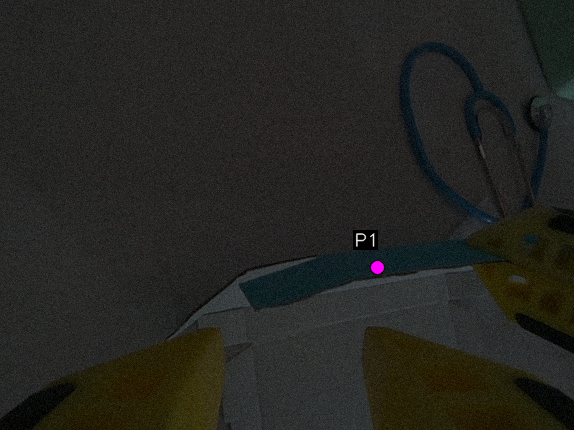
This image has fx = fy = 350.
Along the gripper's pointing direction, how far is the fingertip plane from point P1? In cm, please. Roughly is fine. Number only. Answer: 5
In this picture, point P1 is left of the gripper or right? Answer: right
